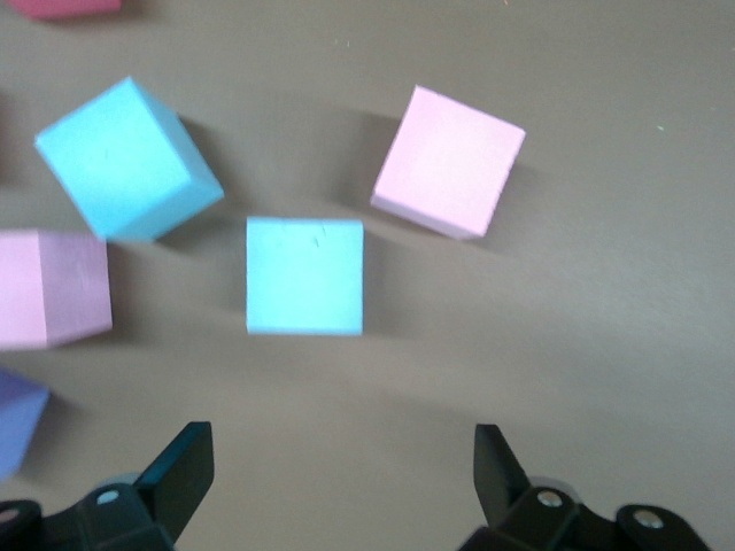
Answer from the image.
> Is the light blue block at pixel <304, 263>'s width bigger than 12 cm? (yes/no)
No.
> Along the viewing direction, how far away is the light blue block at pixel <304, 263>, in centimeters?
Approximately 23.3 cm.
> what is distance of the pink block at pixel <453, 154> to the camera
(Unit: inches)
Approximately 9.1 in.
